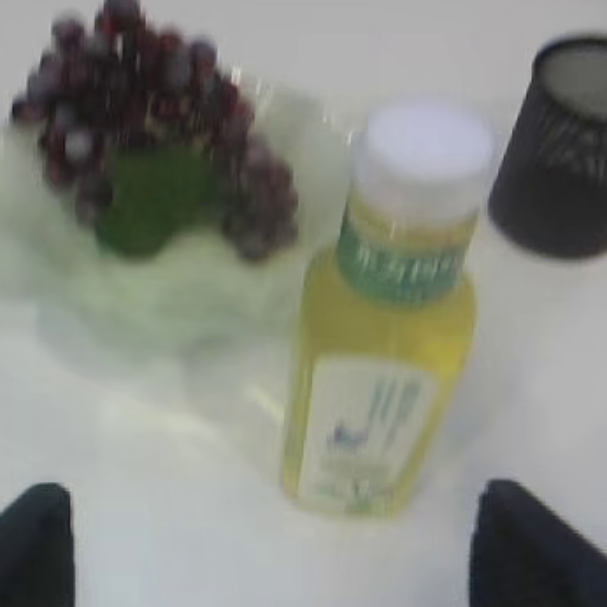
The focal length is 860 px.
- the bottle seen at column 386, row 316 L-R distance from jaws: 4 centimetres to the right
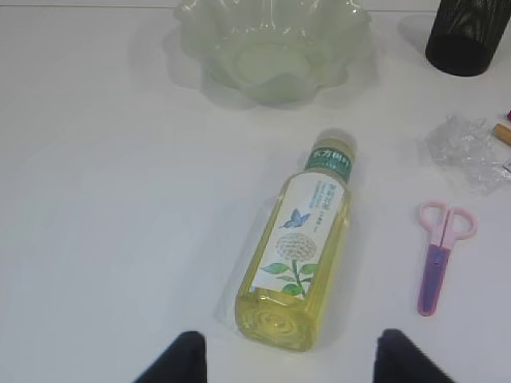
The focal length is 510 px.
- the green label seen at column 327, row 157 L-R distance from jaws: 4 centimetres to the right
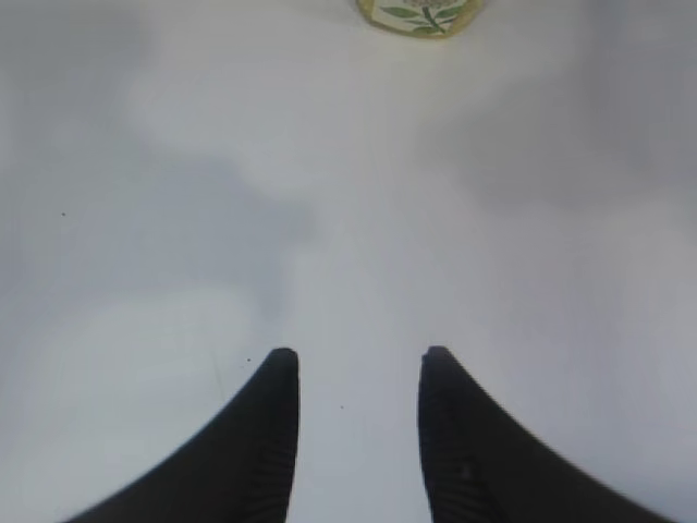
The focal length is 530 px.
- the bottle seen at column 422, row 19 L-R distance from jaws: 3 centimetres to the right
